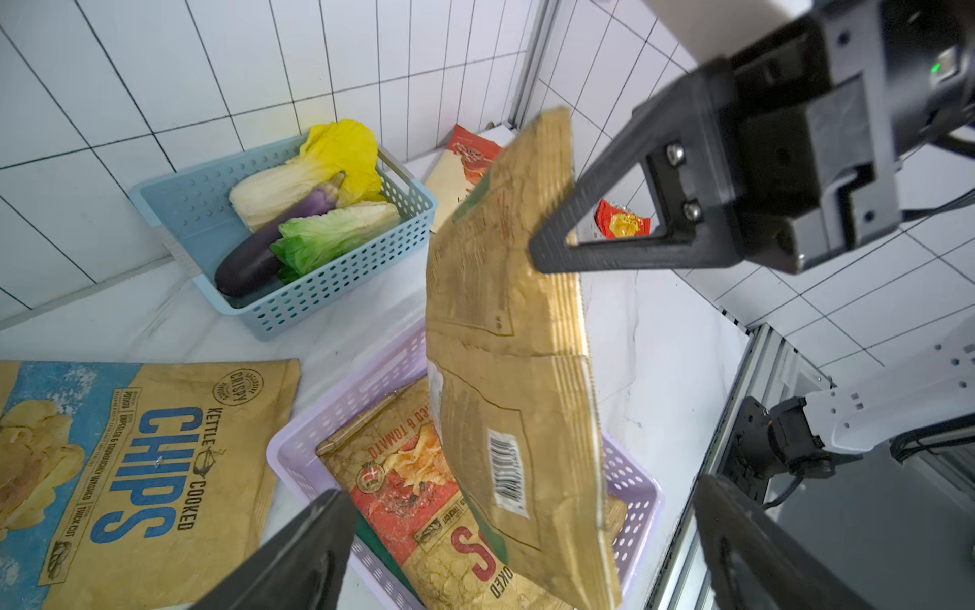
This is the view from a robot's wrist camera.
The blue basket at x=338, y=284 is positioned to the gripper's left.
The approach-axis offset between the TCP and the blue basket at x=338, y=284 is 357 millimetres.
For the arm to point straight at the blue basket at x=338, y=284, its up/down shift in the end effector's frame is 94 millimetres down.
